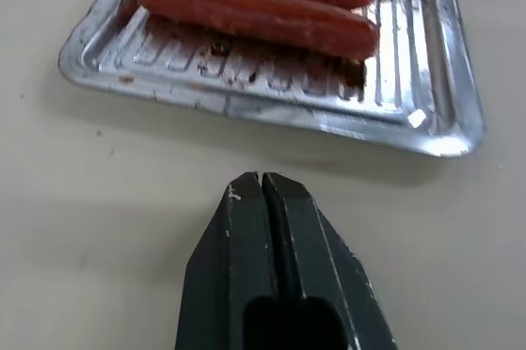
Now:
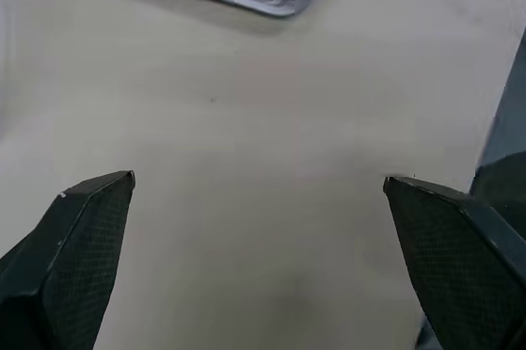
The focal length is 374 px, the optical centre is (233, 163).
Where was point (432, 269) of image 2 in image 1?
on the gripper
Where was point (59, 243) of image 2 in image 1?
on the gripper
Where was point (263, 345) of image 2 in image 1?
out of view
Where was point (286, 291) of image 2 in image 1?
out of view
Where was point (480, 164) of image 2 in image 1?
out of view
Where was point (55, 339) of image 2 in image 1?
on the gripper
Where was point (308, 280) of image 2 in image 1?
out of view
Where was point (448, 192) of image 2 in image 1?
on the gripper
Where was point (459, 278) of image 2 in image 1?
on the gripper
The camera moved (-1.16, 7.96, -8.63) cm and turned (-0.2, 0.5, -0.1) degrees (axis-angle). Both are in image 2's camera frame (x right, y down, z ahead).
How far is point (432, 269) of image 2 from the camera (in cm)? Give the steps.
In image 1: it moves with the camera, so can't triangulate
Depth ≈ 7.8 cm
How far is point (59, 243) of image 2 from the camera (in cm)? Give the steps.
In image 1: it moves with the camera, so can't triangulate
Depth ≈ 6.2 cm
